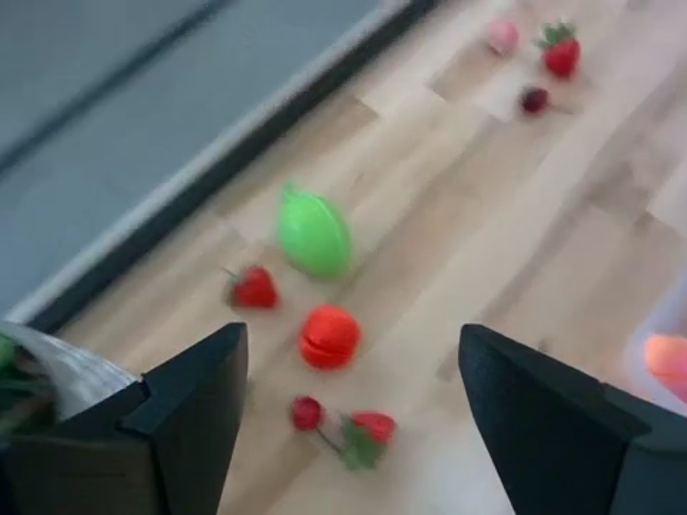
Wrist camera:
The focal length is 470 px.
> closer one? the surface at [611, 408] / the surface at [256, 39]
The surface at [611, 408].
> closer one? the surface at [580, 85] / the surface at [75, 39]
The surface at [580, 85].
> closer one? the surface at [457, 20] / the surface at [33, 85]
The surface at [457, 20].
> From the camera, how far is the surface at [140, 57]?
1.58 meters.
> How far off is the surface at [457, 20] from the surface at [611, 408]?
0.49 meters.
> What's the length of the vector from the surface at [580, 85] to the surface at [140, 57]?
1.57 meters.
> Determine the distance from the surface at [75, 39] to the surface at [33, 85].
0.24 meters.
